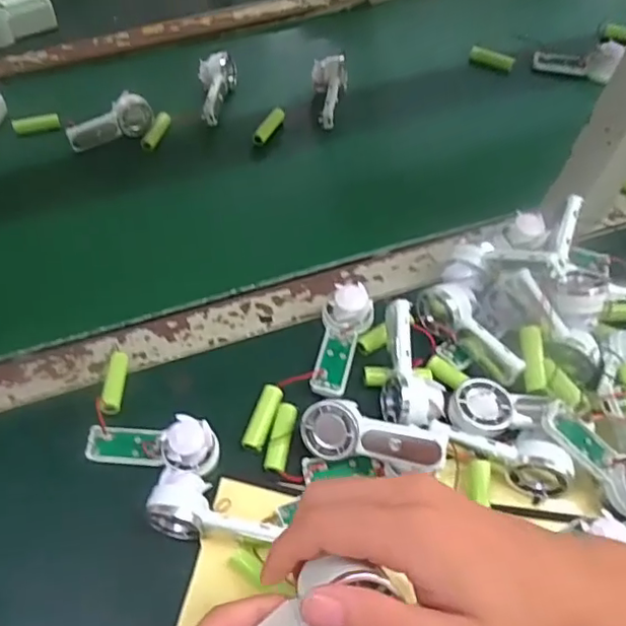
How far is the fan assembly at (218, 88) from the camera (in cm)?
65.7
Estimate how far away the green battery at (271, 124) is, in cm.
63.5
